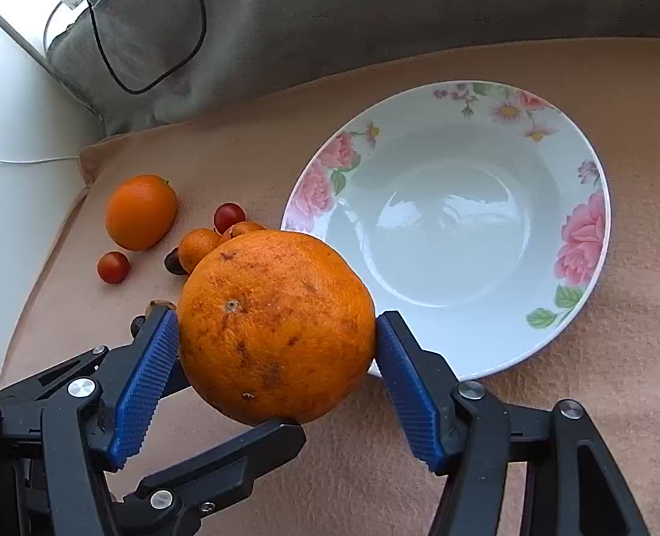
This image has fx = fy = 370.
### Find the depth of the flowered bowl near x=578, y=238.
14.4 centimeters.

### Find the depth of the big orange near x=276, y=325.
10.2 centimeters.

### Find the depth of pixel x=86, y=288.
34.8 centimeters.

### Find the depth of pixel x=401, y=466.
15.3 centimeters.

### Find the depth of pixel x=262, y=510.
16.6 centimeters.

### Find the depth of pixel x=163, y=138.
41.8 centimeters.

